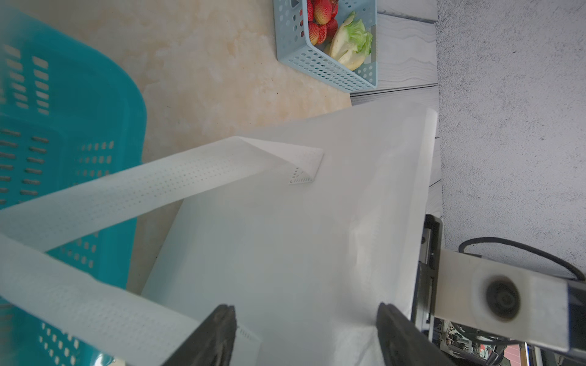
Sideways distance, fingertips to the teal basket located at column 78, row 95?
Around 156mm to the left.

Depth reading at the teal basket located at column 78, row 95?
Looks like 144mm.

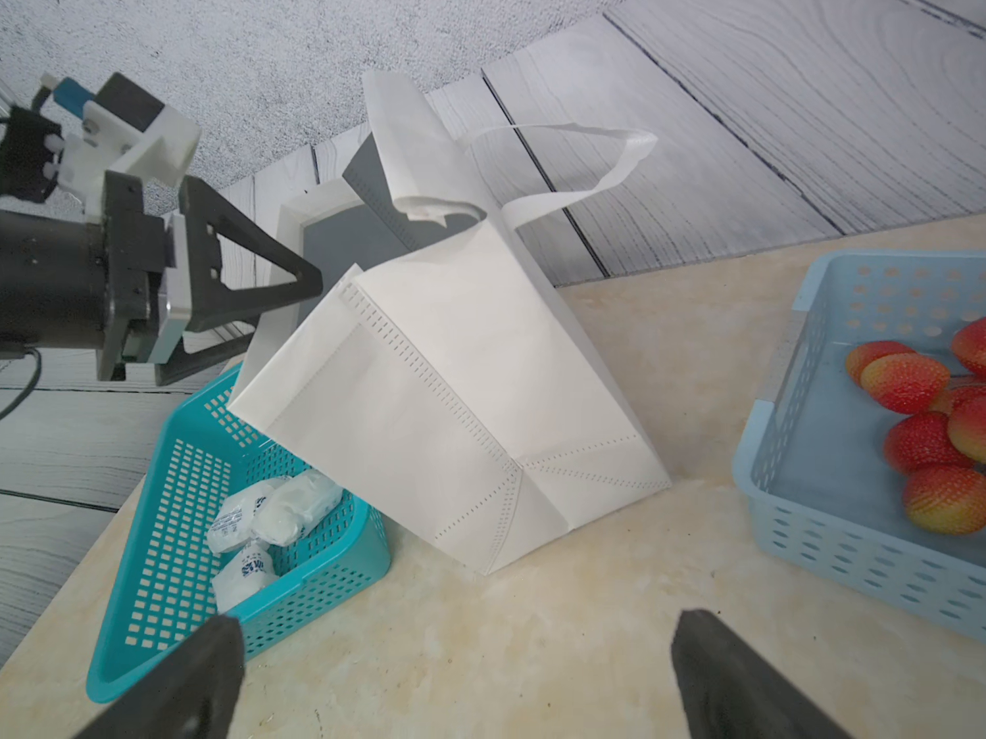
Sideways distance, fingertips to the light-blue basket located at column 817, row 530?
Around 190mm to the right.

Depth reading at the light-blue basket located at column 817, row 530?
Looks like 231mm.

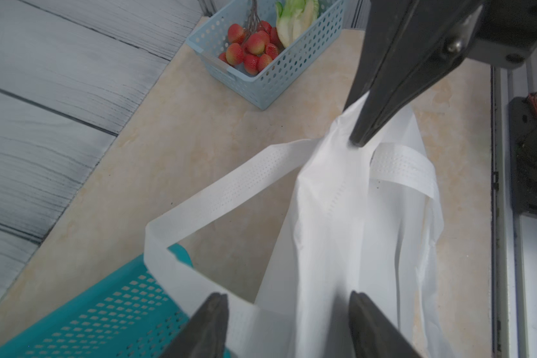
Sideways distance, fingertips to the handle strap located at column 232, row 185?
Around 34mm to the left.

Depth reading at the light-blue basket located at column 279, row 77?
Looks like 414mm.

